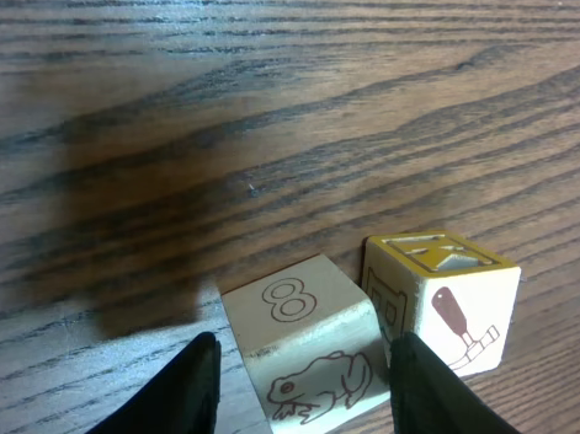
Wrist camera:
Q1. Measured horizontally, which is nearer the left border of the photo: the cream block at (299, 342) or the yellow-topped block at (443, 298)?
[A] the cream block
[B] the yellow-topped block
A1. [A] the cream block

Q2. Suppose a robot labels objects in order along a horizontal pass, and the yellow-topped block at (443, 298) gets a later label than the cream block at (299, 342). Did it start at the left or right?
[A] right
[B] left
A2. [B] left

